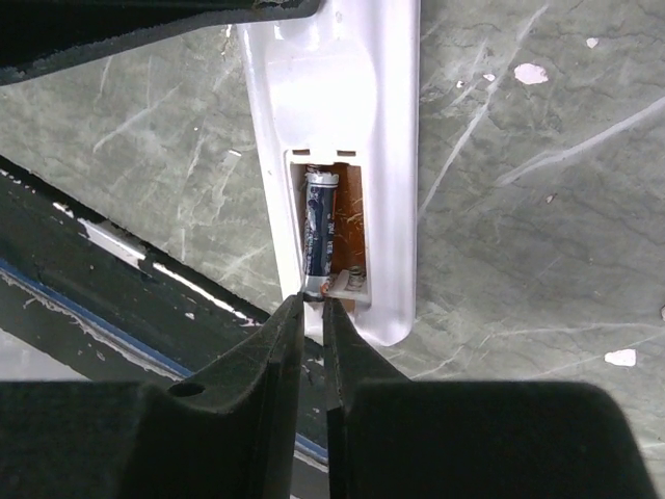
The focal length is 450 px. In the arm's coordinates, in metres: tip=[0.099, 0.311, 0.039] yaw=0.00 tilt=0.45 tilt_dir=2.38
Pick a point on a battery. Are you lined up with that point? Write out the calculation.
Battery: pixel (320, 179)
Where the gripper would land: (340, 258)
Gap right in the image ≈ 0.002 m
Gap up in the image ≈ 0.043 m
Image right, in the arm's axes = (cos(yaw), sin(yaw)) = (cos(0.00), sin(0.00)) = (1.000, 0.000)
Image up, in the arm's axes = (-sin(yaw), cos(yaw)) = (0.000, 1.000)
Move = gap right × image right + gap up × image up = 0.002 × (1.000, 0.000) + 0.043 × (0.000, 1.000) = (0.002, 0.043) m
Goal = tip + move = (0.099, 0.311) + (0.002, 0.043) = (0.101, 0.354) m
Length of the move = √(0.002² + 0.043²) = 0.043 m
Lined up (within 0.02 m)? 0.043 ≥ 0.02, so no
